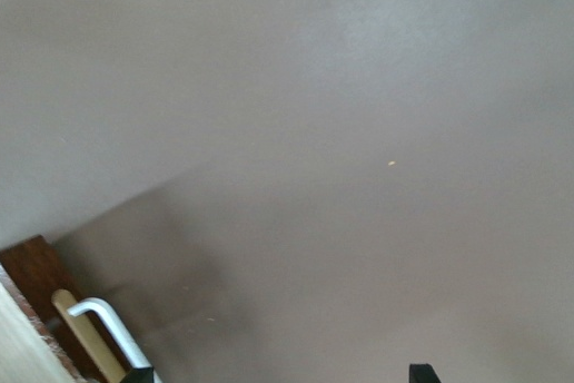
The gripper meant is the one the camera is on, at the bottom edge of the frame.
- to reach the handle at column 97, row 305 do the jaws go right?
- No.
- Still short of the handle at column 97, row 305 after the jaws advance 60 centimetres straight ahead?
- No.
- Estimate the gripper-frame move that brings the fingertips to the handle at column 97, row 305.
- 19.5 centimetres to the left, then 5.7 centimetres down, then 25.1 centimetres forward.
